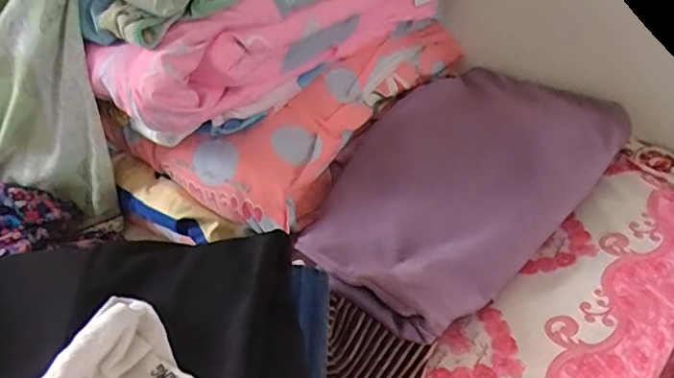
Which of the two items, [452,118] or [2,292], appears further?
[452,118]

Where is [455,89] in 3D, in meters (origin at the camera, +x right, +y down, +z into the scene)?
(0.168, -0.140, 0.797)

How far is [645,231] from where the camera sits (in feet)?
2.187

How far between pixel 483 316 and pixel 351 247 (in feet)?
0.530

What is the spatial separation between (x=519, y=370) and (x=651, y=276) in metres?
0.199

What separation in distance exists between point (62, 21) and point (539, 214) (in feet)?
1.832

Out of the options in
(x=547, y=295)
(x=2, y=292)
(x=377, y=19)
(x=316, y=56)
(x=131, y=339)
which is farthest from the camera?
(x=377, y=19)

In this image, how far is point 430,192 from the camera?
68.0 centimetres

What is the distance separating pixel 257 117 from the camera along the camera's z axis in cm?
67.3

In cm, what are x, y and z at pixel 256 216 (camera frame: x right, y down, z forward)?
(-9.2, 3.2, 65.0)

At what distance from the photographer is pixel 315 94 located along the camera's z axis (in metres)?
0.733

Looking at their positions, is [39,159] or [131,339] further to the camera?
[39,159]

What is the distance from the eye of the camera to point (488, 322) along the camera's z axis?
60.4 centimetres

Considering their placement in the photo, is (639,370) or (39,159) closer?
(639,370)

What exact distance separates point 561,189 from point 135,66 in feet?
1.614

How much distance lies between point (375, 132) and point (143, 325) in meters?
0.394

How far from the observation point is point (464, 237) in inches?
25.55

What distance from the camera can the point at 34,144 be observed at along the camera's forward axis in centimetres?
67.8

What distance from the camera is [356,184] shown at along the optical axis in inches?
27.31

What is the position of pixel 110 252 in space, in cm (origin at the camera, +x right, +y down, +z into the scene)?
(-21.8, 6.2, 54.4)

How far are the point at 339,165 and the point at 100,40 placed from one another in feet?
1.051

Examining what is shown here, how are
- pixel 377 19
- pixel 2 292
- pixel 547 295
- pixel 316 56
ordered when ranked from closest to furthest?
pixel 2 292, pixel 547 295, pixel 316 56, pixel 377 19

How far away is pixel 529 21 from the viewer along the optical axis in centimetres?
92.2
